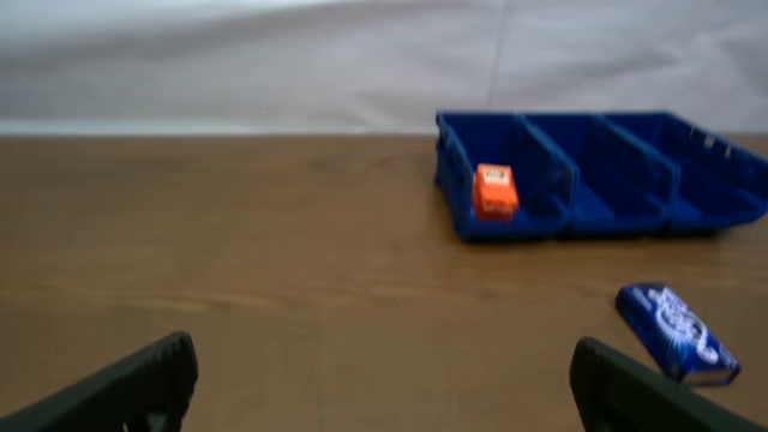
Please give the horizontal and the vertical move that line up the jaws with the blue mint pack at column 697, row 361.
It needs 20.3 centimetres right and 12.3 centimetres down.
gripper pushed 7 centimetres where it points... still short of the blue mint pack at column 697, row 361? Write 1 for yes and 0 for no.
1
How much approach distance remains between the fingertips and the blue three-compartment tray at column 628, row 173?
Roughly 33.4 centimetres.
L/R offset to the blue three-compartment tray at column 628, row 173 from the tips?
It comes to 24.7 centimetres right.
